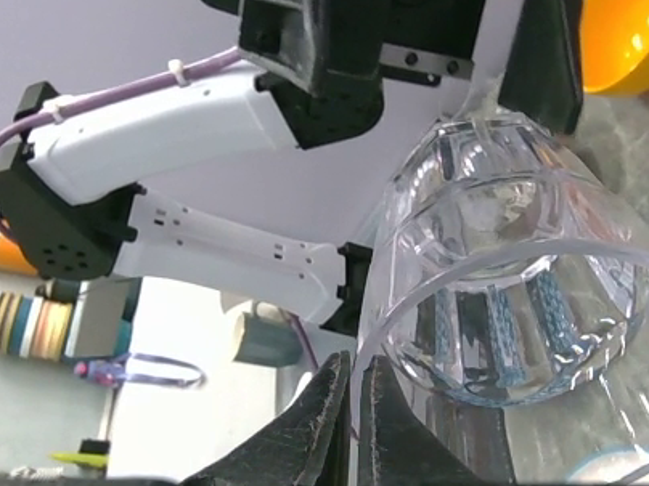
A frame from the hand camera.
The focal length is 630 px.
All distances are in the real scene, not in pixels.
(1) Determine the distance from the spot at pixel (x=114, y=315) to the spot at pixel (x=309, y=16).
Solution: About 1002 millimeters
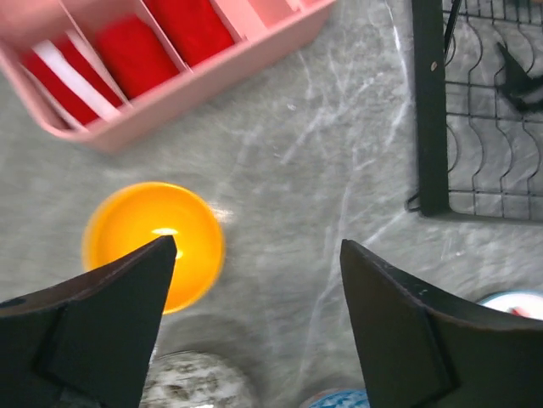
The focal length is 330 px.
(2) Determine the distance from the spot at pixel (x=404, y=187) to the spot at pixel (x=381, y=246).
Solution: About 74 millimeters
